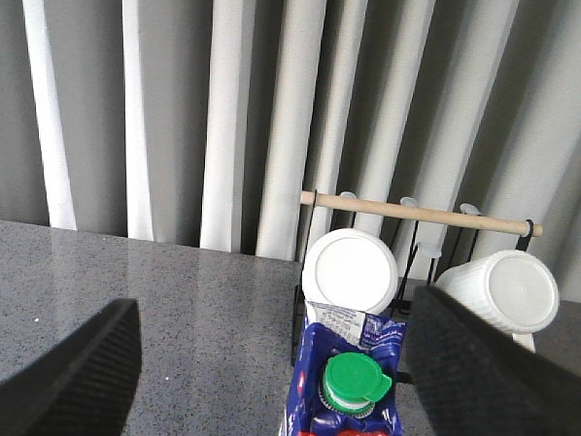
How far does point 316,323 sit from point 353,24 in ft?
1.167

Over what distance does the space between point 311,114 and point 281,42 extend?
0.297ft

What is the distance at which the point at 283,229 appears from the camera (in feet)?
2.190

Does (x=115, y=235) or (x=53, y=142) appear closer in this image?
(x=53, y=142)

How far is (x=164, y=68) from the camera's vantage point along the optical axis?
581 millimetres

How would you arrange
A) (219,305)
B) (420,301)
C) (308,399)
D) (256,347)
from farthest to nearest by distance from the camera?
(219,305) > (256,347) > (308,399) > (420,301)

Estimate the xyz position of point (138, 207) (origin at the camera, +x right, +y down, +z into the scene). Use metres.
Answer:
(-0.213, -0.015, 0.668)

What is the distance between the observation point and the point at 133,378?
0.101 m

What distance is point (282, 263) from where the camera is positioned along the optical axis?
68.4 centimetres

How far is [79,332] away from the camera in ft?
0.289

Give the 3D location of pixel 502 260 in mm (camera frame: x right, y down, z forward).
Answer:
(193, 39, 438)

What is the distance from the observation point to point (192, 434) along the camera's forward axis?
17.08 inches

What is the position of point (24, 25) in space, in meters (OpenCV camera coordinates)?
(-0.339, -0.246, 0.603)

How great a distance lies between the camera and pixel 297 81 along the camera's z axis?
1.798 feet

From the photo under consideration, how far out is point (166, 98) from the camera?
0.599 m

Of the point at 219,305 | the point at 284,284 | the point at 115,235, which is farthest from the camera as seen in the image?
the point at 115,235

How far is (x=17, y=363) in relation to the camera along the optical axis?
478 millimetres

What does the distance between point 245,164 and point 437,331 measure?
555 millimetres

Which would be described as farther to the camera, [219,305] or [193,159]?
[193,159]

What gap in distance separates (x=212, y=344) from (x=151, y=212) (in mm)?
225

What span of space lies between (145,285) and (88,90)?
0.858 feet

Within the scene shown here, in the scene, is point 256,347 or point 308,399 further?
point 256,347

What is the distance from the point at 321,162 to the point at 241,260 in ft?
0.611
